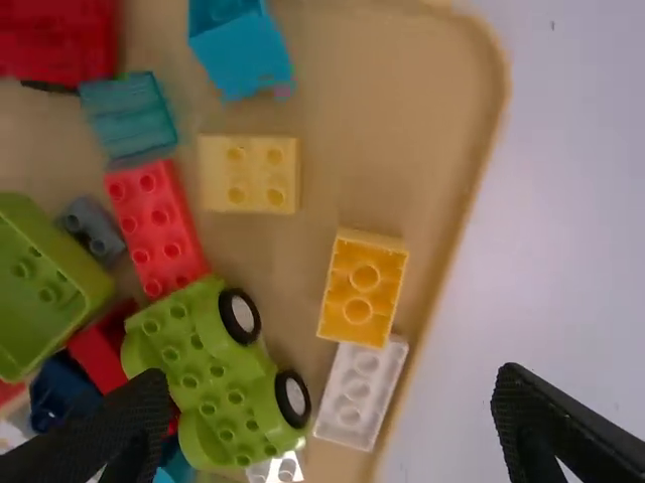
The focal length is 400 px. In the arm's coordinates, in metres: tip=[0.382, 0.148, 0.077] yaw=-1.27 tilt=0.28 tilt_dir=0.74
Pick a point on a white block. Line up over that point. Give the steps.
White block: pixel (362, 393)
Where the gripper would land: (354, 288)
Gap right in the picture: about 0.003 m
Gap up in the picture: about -0.060 m
Picture right, in the arm's axes = (cos(yaw), sin(yaw)) = (cos(-1.27), sin(-1.27)) = (0.296, -0.955)
Picture up, in the arm's axes = (-sin(yaw), cos(yaw)) = (0.955, 0.296)
Move = gap right * picture right + gap up * picture up = 0.003 * (0.296, -0.955) + (-0.060) * (0.955, 0.296) = (-0.056, -0.021) m
New position = tip + move = (0.382, 0.148) + (-0.056, -0.021) = (0.326, 0.127) m
Distance to move = sqrt((-0.056)^2 + (-0.021)^2) = 0.060 m
Lined up to begin with (within 0.02 m)? 0.060 >= 0.02, so no
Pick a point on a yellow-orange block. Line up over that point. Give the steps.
Yellow-orange block: pixel (363, 286)
Where the gripper would land: (354, 288)
Gap right in the picture: about 0.004 m
Gap up in the picture: about 0.001 m
Picture right, in the arm's axes = (cos(yaw), sin(yaw)) = (cos(-1.27), sin(-1.27)) = (0.296, -0.955)
Picture up, in the arm's axes = (-sin(yaw), cos(yaw)) = (0.955, 0.296)
Move = gap right * picture right + gap up * picture up = 0.004 * (0.296, -0.955) + 0.001 * (0.955, 0.296) = (0.002, -0.004) m
New position = tip + move = (0.382, 0.148) + (0.002, -0.004) = (0.384, 0.144) m
Distance to move = sqrt(0.002^2 + (-0.004)^2) = 0.004 m
Lined up to begin with (within 0.02 m)? 0.004 < 0.02, so yes
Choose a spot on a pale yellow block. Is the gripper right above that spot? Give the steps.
Pale yellow block: pixel (248, 175)
Where the gripper would land: (354, 288)
Gap right in the picture: about -0.045 m
Gap up in the picture: about 0.048 m
Picture right, in the arm's axes = (cos(yaw), sin(yaw)) = (cos(-1.27), sin(-1.27)) = (0.296, -0.955)
Picture up, in the arm's axes = (-sin(yaw), cos(yaw)) = (0.955, 0.296)
Move = gap right * picture right + gap up * picture up = -0.045 * (0.296, -0.955) + 0.048 * (0.955, 0.296) = (0.033, 0.057) m
New position = tip + move = (0.382, 0.148) + (0.033, 0.057) = (0.415, 0.205) m
Distance to move = sqrt(0.033^2 + 0.057^2) = 0.066 m
Lined up (within 0.02 m)? 0.066 >= 0.02, so no
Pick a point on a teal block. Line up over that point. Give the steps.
Teal block: pixel (129, 115)
Where the gripper would land: (354, 288)
Gap right in the picture: about -0.095 m
Gap up in the picture: about 0.074 m
Picture right, in the arm's axes = (cos(yaw), sin(yaw)) = (cos(-1.27), sin(-1.27)) = (0.296, -0.955)
Picture up, in the arm's axes = (-sin(yaw), cos(yaw)) = (0.955, 0.296)
Move = gap right * picture right + gap up * picture up = -0.095 * (0.296, -0.955) + 0.074 * (0.955, 0.296) = (0.043, 0.113) m
New position = tip + move = (0.382, 0.148) + (0.043, 0.113) = (0.425, 0.261) m
Distance to move = sqrt(0.043^2 + 0.113^2) = 0.121 m
Lined up to begin with (within 0.02 m)? 0.121 >= 0.02, so no
